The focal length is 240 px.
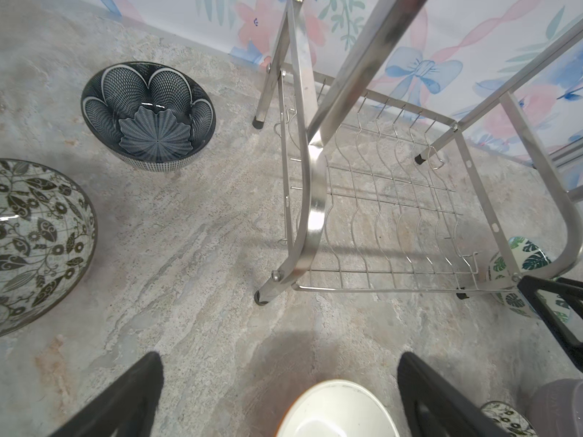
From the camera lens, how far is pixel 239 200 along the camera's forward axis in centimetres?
29.6

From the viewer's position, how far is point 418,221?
0.40 m

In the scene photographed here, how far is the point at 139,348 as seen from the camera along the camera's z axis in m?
0.20

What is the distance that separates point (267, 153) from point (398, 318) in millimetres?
267

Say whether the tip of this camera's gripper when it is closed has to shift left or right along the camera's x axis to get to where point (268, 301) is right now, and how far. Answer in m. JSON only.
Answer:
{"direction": "left", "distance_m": 0.020}

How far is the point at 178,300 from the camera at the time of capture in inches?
9.03

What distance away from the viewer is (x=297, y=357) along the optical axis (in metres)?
0.25

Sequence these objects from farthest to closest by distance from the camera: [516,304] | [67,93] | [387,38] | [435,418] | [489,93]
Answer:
[489,93] → [516,304] → [67,93] → [387,38] → [435,418]

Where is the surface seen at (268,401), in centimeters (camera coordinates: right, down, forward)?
(-2.2, 16.0, 22.5)

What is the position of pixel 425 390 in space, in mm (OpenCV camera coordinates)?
(42, 50, 77)

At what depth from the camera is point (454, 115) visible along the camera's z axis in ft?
1.83

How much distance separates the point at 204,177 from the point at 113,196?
9.4cm

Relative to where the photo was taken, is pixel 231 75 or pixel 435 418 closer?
pixel 435 418

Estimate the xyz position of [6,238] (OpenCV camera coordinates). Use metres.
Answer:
(-0.231, 0.015, 0.189)

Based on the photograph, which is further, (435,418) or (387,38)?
(387,38)

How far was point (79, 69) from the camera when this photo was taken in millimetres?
284

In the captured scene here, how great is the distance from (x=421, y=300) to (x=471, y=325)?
9.1 cm

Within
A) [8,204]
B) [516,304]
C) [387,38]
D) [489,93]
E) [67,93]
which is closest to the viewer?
[387,38]

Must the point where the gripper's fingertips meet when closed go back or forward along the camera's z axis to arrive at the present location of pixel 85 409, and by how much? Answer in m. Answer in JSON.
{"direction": "back", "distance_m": 0.030}

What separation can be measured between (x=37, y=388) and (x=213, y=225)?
0.18 metres

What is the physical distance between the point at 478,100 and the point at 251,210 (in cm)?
53.9

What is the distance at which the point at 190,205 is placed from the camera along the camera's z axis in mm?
271

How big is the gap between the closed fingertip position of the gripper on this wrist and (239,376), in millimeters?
163

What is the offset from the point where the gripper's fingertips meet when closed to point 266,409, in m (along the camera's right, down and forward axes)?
(-0.020, 0.112, 0.129)

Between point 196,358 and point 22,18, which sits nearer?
point 196,358

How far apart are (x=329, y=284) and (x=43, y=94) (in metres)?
0.37

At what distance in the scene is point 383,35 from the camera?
112 mm
